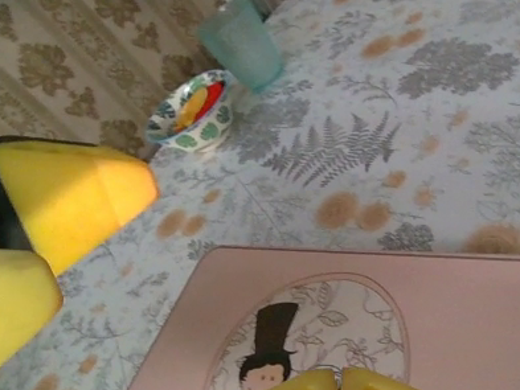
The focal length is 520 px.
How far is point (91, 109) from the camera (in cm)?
71.6
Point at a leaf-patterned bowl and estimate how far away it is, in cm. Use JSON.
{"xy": [211, 128], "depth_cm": 58.8}
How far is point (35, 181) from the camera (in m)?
0.193
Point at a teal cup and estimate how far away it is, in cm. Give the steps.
Pixel: (234, 35)
Opposite edges: (222, 65), (266, 28)
Size in pixels = √((266 - 222)² + (65 - 28)²) = 57 px
Real size ≈ 6.9 cm
Depth = focal length × real size / size in pixels = 520 × 6.9 / 57 = 62.9 cm
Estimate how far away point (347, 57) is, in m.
0.613
